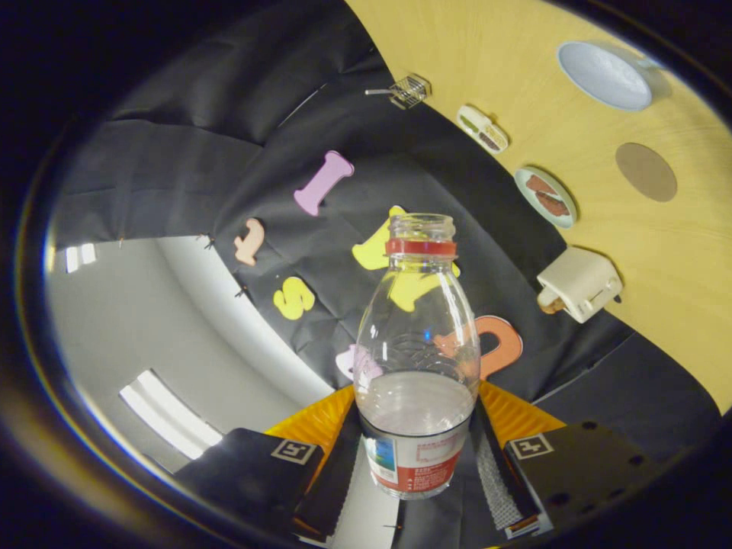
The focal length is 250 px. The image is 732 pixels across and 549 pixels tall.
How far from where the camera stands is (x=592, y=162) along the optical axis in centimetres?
21.9

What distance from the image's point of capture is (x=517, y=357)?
79.7 cm

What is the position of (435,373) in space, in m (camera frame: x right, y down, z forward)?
(0.025, 0.044, 0.086)

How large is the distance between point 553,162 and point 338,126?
2.688 feet

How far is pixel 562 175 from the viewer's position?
1.124 feet

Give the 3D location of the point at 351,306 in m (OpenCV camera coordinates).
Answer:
(-0.067, 0.161, 1.084)

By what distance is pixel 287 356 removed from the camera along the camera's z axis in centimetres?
149.4

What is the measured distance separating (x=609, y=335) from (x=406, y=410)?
106.1 cm

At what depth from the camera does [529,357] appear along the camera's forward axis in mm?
774

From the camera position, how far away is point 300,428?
0.287ft

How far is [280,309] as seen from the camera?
1.305 metres

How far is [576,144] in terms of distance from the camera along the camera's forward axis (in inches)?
8.70

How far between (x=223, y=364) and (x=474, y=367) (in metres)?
1.864

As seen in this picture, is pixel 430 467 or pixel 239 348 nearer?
pixel 430 467

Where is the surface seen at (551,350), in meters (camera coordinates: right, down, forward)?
(0.700, 0.337, 0.723)

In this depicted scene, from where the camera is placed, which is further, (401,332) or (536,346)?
(536,346)

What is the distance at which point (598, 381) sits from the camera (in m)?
0.550

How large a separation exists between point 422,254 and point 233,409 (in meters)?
1.842

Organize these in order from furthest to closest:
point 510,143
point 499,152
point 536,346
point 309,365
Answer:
point 309,365
point 536,346
point 499,152
point 510,143

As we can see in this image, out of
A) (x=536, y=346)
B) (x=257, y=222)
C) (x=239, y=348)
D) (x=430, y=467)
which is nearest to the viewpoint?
(x=430, y=467)

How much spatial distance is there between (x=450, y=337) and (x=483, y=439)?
0.053 metres

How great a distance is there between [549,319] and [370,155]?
94.8 cm

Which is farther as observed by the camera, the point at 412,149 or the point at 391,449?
the point at 412,149
